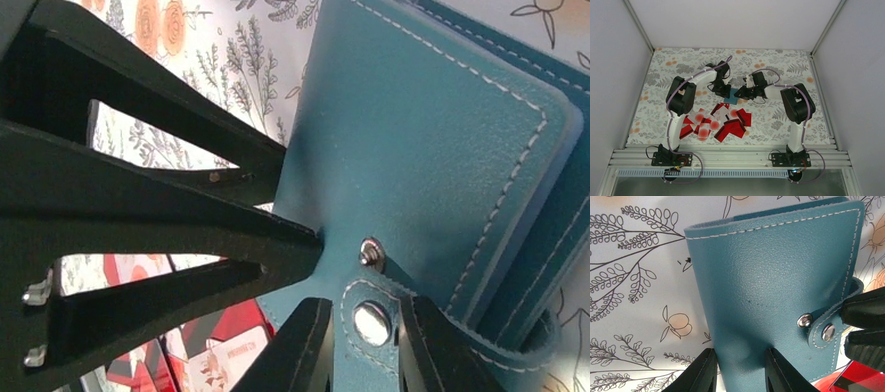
<question>Estimate the straight-line distance from the gripper tips to the card holder at [425, 121]. (in centimetres) Leave out the unit.</question>
<answer>4.0</answer>
<question>From the fingertips, how far forward (along the gripper axis) is the stud at [369, 252]? (in centimetres) Leave out the unit.</question>
<answer>1.8</answer>
<question>I need to line up with the stud at [369, 252]. How far sideways? (in centimetres)</question>
<answer>0.1 to the left</answer>
